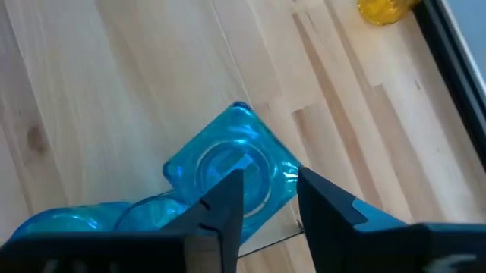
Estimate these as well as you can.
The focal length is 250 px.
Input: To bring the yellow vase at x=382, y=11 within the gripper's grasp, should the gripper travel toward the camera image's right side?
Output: yes
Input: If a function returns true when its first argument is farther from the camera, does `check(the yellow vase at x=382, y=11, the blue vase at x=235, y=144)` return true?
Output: yes
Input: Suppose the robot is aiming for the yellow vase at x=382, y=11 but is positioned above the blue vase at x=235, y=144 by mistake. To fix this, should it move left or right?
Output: right
